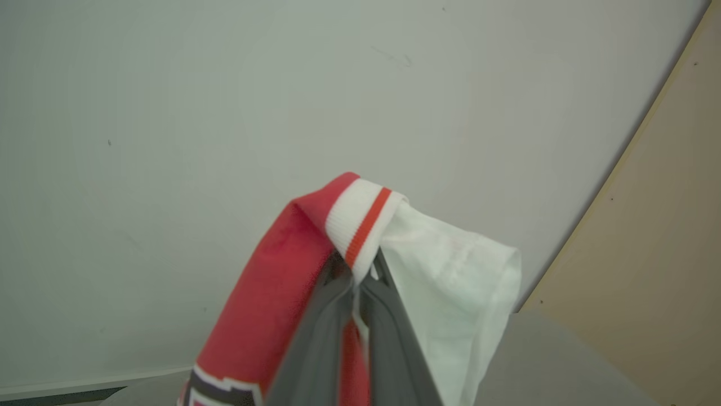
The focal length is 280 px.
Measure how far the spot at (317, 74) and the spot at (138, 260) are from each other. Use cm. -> Roughly 42.5 cm
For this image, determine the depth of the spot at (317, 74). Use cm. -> Roughly 40.5 cm
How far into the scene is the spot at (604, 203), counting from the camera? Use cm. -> Roughly 70.2 cm
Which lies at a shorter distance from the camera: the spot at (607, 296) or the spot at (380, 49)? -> The spot at (380, 49)
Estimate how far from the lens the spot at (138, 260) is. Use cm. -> Roughly 45.9 cm
